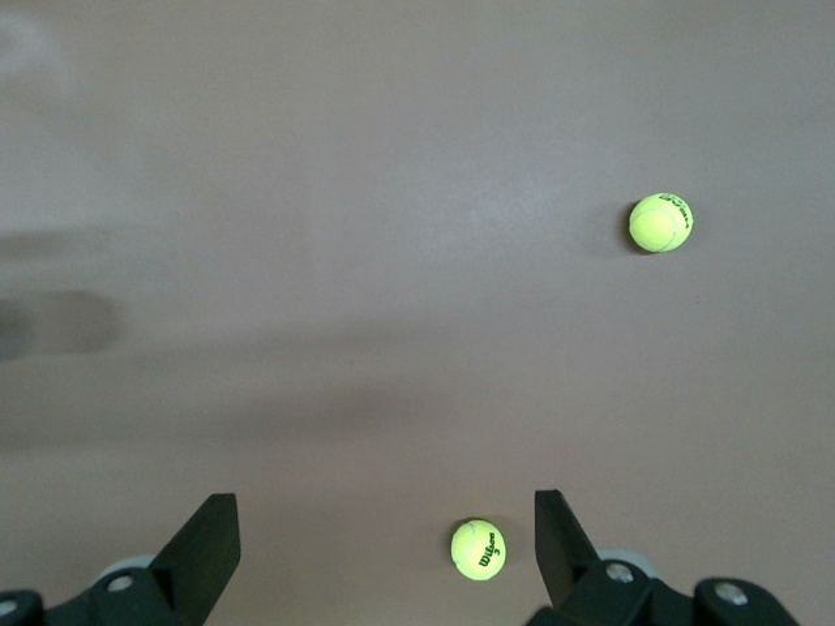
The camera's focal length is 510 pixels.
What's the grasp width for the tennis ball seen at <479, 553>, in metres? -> Close to 0.067m.
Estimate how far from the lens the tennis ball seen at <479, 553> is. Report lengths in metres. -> It's 0.600m away.
